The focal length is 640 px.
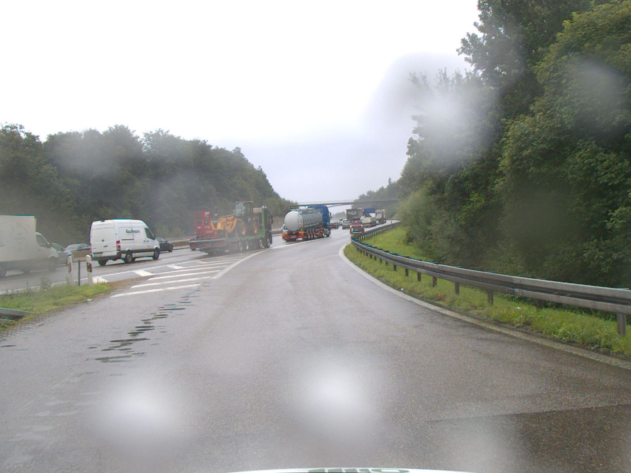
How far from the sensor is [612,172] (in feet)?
41.4

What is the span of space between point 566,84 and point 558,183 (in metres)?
2.30

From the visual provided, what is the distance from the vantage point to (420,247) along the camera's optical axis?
4177 cm

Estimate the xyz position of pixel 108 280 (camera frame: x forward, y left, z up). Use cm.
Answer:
(2359, 762, -152)

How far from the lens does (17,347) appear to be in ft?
30.0

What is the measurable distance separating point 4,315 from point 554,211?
1221 cm

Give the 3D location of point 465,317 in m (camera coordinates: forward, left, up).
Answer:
(11.40, -2.69, -1.38)

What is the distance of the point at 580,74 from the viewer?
13348mm

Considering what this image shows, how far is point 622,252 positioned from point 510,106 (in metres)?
10.3

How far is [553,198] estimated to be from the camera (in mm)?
14071

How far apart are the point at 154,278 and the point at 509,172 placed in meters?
13.3

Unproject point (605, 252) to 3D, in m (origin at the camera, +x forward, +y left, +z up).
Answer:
(12.99, -5.97, -0.31)

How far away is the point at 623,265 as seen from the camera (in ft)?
43.9

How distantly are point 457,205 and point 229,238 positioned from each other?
680 inches

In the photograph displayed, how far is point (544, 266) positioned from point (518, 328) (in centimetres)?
616

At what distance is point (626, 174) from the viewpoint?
1290 centimetres

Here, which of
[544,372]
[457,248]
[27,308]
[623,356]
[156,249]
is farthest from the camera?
[156,249]

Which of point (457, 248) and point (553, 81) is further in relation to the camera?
point (457, 248)

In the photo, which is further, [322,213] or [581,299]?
[322,213]

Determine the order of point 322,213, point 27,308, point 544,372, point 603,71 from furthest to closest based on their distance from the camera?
point 322,213 → point 27,308 → point 603,71 → point 544,372

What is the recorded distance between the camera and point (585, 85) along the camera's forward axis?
13292 mm

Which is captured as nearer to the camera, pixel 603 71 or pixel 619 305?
pixel 619 305

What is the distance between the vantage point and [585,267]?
47.8 feet
